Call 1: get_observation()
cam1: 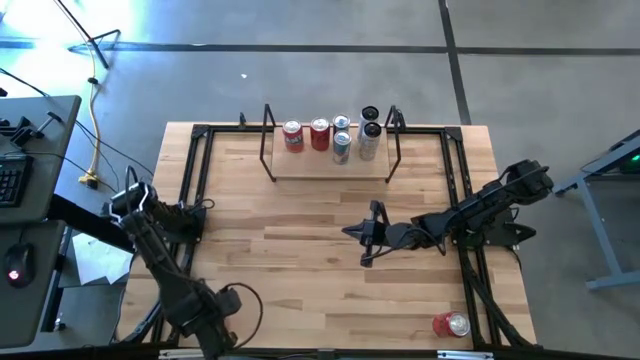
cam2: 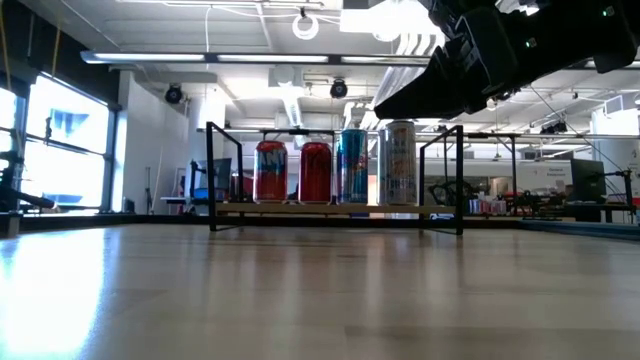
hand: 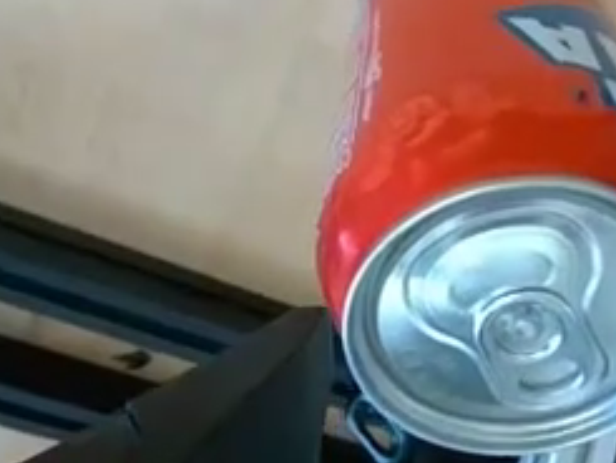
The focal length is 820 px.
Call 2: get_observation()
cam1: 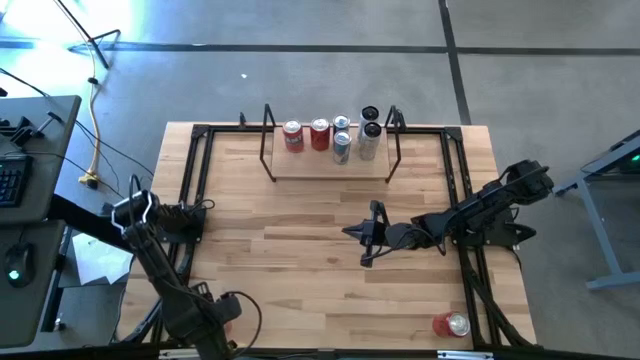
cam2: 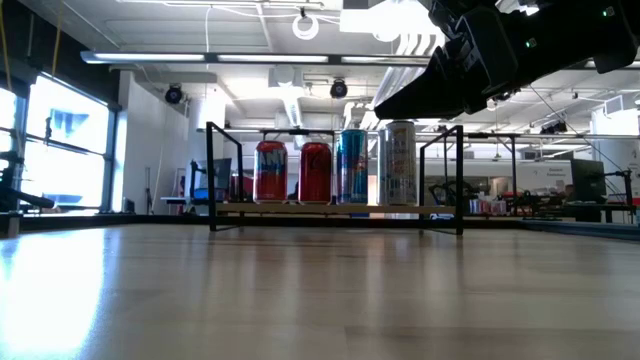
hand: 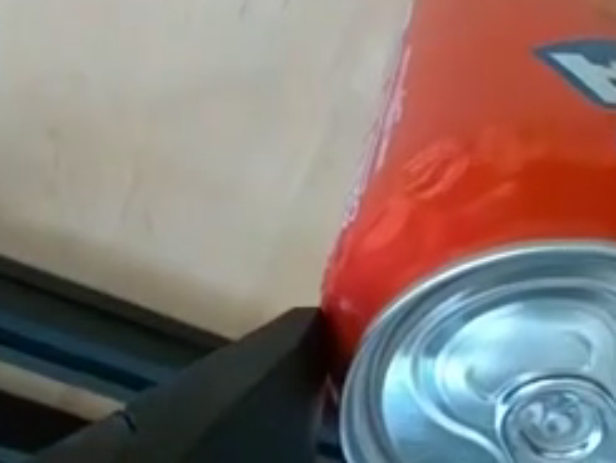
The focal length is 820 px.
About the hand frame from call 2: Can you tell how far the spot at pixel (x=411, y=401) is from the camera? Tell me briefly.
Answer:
10.0 centimetres from the camera.
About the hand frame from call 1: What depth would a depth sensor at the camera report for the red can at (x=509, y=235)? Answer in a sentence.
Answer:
It's about 11.6 centimetres away.
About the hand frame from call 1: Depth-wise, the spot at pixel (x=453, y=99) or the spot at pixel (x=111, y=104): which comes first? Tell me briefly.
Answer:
Closer: the spot at pixel (x=453, y=99)
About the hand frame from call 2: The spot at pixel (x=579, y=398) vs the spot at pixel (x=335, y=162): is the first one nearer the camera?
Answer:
Yep
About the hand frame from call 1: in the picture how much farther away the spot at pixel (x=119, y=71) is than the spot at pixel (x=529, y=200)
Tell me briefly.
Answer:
About 13.5 centimetres.
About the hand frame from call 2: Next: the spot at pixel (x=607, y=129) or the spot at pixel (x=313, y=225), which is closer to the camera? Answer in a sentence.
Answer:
The spot at pixel (x=607, y=129) is nearer the lens.
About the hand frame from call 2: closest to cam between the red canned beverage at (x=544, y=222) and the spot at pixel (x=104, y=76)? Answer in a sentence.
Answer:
Pretty sure it's the red canned beverage at (x=544, y=222).
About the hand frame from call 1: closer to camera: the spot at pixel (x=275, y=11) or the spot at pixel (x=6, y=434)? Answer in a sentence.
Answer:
That would be the spot at pixel (x=275, y=11).
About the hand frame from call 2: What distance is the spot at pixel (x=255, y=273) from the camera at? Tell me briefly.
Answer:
Around 25.3 centimetres.
